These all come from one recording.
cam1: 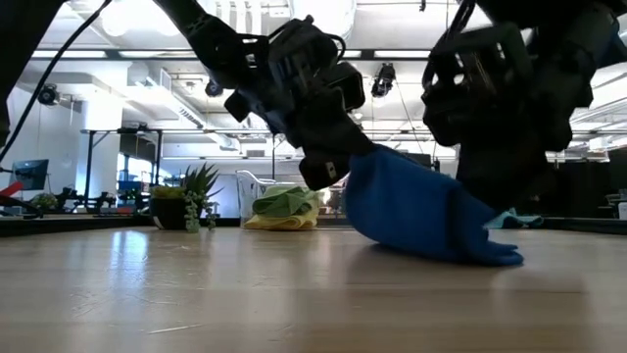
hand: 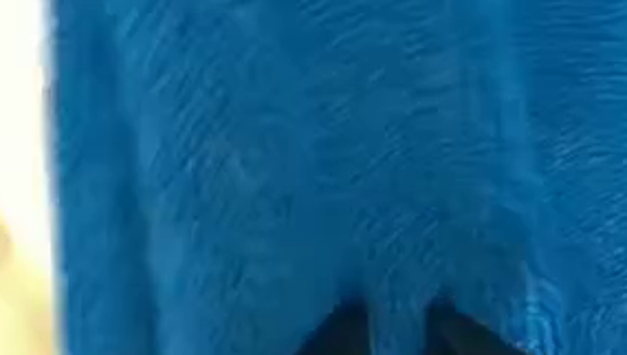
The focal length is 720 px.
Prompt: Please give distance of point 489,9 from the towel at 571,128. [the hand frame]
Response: 0.021 m

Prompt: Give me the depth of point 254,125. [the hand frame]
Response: 0.118 m

